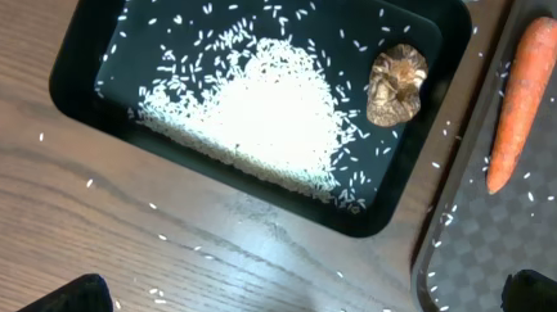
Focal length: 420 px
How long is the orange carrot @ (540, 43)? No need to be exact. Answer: About 0.14 m
